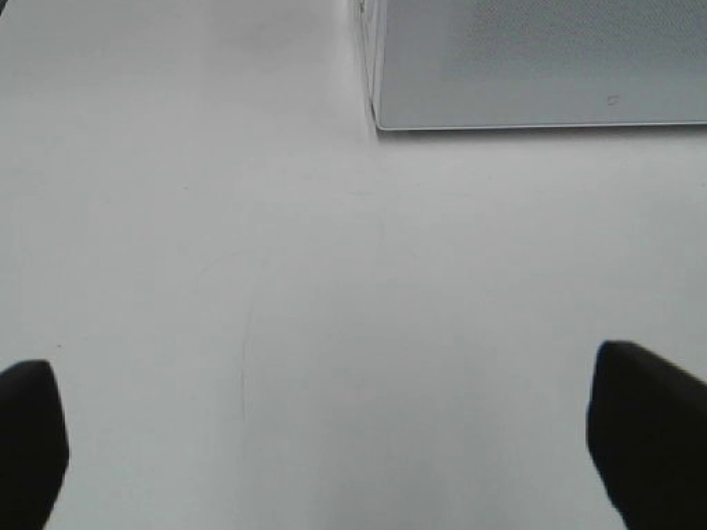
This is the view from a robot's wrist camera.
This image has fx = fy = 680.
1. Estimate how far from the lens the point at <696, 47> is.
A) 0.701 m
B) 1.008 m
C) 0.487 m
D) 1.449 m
C
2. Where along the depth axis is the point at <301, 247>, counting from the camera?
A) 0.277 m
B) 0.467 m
B
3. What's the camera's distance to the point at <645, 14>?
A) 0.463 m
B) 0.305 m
A
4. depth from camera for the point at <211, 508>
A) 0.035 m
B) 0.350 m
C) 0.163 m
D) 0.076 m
B
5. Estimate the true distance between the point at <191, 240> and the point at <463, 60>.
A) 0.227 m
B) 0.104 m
A
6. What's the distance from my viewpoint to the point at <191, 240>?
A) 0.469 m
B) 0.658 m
A
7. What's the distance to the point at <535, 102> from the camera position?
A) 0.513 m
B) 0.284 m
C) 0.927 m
A
